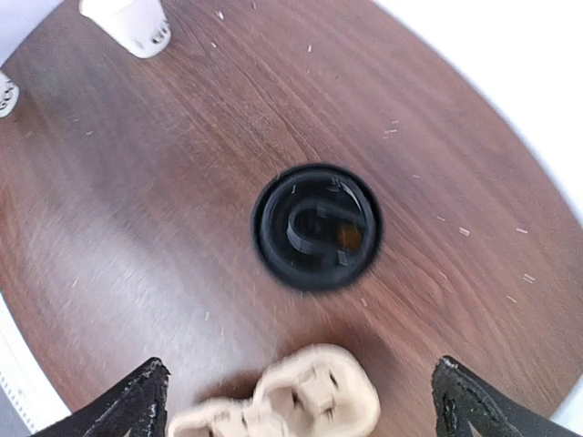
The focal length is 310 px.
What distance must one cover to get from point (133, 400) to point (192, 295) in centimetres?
25.0

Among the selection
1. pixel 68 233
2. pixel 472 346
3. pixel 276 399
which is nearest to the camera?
pixel 276 399

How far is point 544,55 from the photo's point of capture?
9.26 inches

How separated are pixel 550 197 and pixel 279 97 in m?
0.372

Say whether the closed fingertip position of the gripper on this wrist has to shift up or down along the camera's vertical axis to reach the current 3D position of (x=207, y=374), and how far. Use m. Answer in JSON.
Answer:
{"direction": "down", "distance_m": 0.116}

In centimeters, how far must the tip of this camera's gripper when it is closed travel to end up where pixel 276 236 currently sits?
11.1

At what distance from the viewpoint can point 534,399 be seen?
275 mm

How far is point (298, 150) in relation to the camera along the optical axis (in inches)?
12.82

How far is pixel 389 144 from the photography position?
0.324 metres

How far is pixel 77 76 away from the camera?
0.354 m

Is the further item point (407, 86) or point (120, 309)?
point (407, 86)

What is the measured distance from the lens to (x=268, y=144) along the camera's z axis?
32.7 cm

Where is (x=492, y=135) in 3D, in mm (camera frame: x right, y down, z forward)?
(245, -101, 324)

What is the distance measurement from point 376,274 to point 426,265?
5.7 centimetres

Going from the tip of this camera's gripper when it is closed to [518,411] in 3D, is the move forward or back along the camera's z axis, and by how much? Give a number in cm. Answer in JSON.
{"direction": "back", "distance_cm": 4.0}

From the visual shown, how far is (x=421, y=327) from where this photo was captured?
29.7 centimetres

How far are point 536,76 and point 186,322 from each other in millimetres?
494

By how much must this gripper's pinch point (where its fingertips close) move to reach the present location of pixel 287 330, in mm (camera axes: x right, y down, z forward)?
(-10, 61, 208)

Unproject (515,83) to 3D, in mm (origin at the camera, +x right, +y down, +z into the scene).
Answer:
(279, -170, 300)

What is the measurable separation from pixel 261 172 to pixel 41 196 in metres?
0.319

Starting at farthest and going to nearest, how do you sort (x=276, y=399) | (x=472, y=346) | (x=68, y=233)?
1. (x=68, y=233)
2. (x=472, y=346)
3. (x=276, y=399)

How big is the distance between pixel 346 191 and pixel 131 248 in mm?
255

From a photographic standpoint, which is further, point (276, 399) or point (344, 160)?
point (344, 160)

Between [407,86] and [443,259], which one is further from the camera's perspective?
[407,86]

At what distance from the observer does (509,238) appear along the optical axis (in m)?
0.306

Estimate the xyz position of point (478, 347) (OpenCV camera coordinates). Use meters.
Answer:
(0.209, 0.150, 0.290)

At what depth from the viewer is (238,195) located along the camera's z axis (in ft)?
1.052
